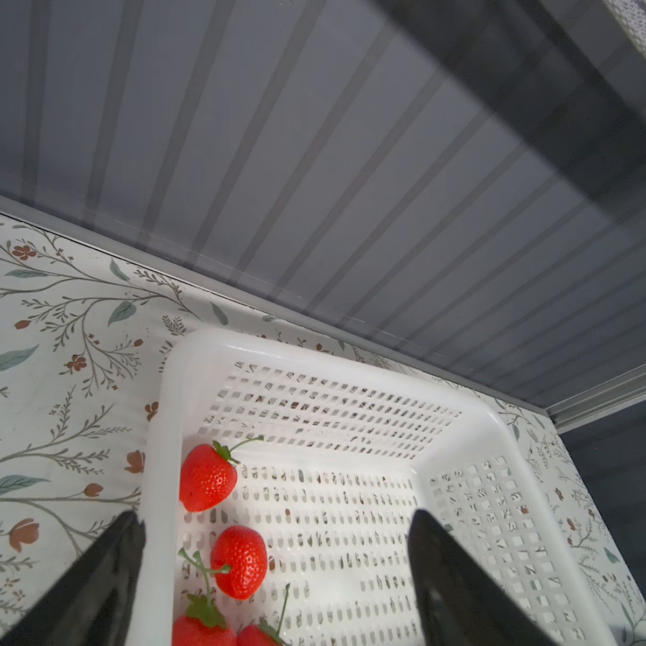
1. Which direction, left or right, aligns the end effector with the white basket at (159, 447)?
left
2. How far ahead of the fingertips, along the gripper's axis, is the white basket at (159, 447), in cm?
7.3 centimetres
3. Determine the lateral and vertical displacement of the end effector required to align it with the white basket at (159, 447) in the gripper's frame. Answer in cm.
left by 5.6 centimetres, down by 4.6 centimetres
